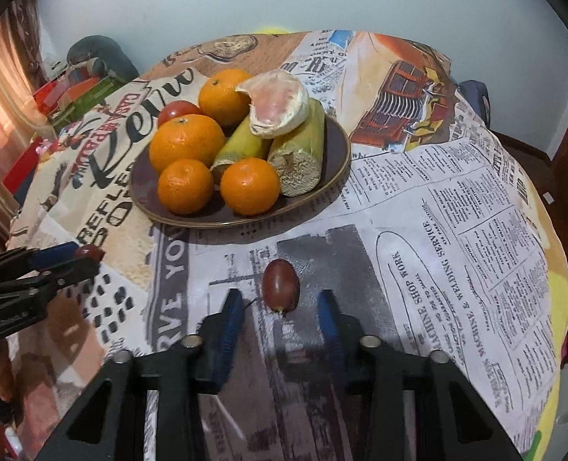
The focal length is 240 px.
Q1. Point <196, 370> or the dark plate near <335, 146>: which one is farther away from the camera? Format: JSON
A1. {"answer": "dark plate near <335, 146>"}

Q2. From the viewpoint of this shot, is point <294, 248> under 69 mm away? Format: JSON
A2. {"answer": false}

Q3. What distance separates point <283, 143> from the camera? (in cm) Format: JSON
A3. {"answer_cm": 14.0}

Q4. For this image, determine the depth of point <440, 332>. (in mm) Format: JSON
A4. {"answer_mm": 101}

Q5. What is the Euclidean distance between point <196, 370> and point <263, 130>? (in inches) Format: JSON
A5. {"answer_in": 5.0}

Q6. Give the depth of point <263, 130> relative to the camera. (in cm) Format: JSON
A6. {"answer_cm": 13.2}

